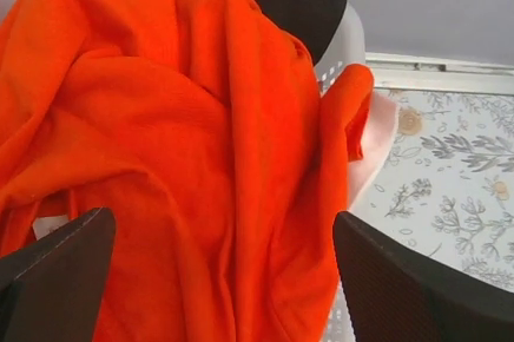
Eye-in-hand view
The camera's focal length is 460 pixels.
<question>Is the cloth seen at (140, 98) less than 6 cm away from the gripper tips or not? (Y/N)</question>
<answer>N</answer>
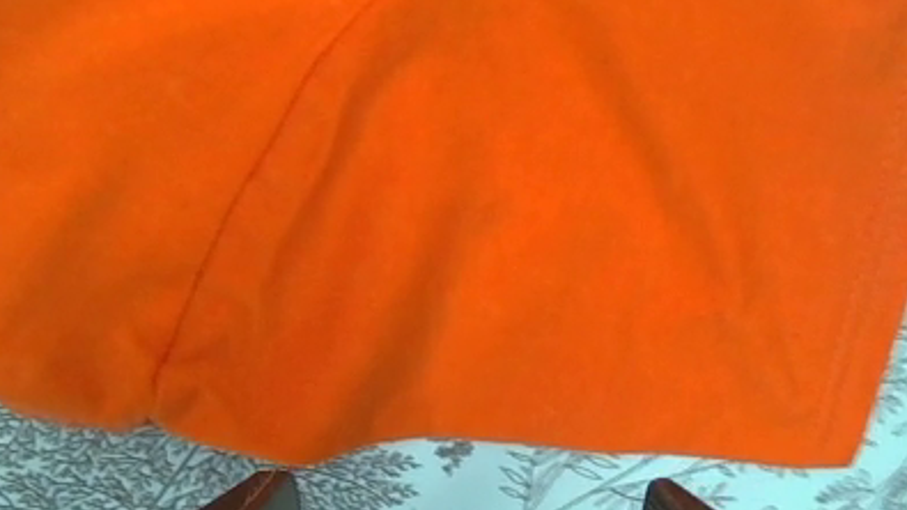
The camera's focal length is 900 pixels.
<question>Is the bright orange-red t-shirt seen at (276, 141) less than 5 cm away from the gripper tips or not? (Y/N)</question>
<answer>N</answer>
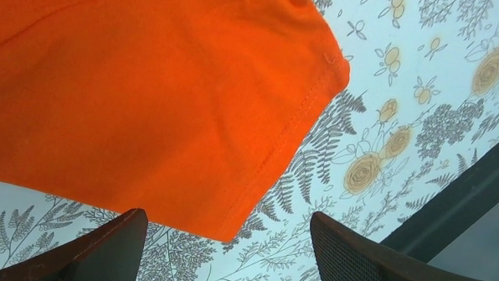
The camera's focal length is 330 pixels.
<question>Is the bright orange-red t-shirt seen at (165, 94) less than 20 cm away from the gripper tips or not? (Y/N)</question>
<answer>Y</answer>
